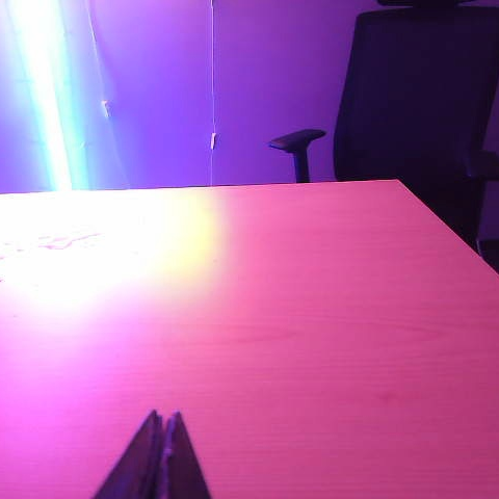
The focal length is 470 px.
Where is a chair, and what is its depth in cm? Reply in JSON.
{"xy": [423, 104], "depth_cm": 140.5}
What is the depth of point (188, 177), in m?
1.915
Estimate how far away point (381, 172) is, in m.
1.533
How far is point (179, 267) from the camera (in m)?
0.495
